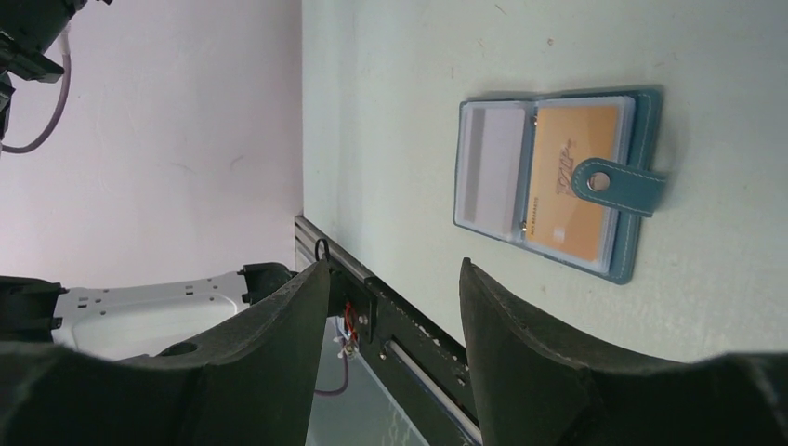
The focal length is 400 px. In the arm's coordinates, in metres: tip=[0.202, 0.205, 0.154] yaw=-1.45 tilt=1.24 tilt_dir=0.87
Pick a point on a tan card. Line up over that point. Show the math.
Tan card: pixel (575, 129)
Going straight down, the gripper lands at: (624, 240)
Gap right in the picture: about -0.029 m
Gap up in the picture: about 0.060 m
Picture right, in the arm's axes = (cos(yaw), sin(yaw)) = (cos(-1.45), sin(-1.45)) = (0.121, -0.993)
Picture up, in the arm's axes = (-sin(yaw), cos(yaw)) = (0.993, 0.121)
Move = gap right * picture right + gap up * picture up = -0.029 * (0.121, -0.993) + 0.060 * (0.993, 0.121) = (0.056, 0.036) m
New position = tip + move = (0.202, 0.205) + (0.056, 0.036) = (0.258, 0.241) m
Distance to move = sqrt(0.056^2 + 0.036^2) = 0.067 m
Already lined up (within 0.02 m)? 0.067 >= 0.02, so no
